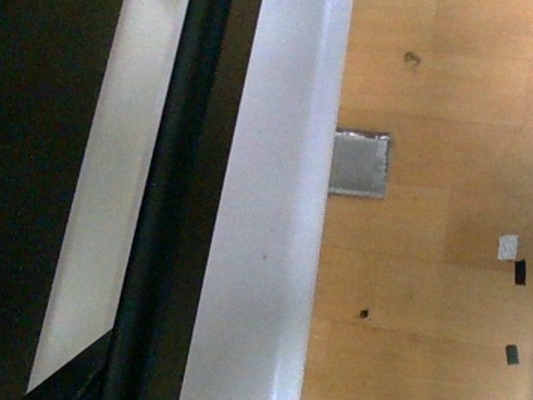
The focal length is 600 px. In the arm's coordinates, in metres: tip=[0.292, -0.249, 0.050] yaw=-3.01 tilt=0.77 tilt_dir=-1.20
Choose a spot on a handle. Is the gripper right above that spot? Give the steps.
Handle: pixel (182, 129)
Going straight down, the gripper lands at: (447, 331)
Gap right in the picture ≈ -0.024 m
Gap up in the picture ≈ 0.025 m
Picture right, in the arm's axes = (cos(yaw), sin(yaw)) = (cos(-3.01), sin(-3.01)) = (-0.991, -0.131)
Picture up, in the arm's axes = (-sin(yaw), cos(yaw)) = (0.131, -0.991)
Move = gap right × picture right + gap up × picture up = -0.024 × (-0.991, -0.131) + 0.025 × (0.131, -0.991) = (0.027, -0.022) m
New position = tip + move = (0.292, -0.249) + (0.027, -0.022) = (0.319, -0.271) m
Distance to move = √(0.027² + (-0.022)²) = 0.035 m
Lined up (within 0.02 m)? 0.035 ≥ 0.02, so no
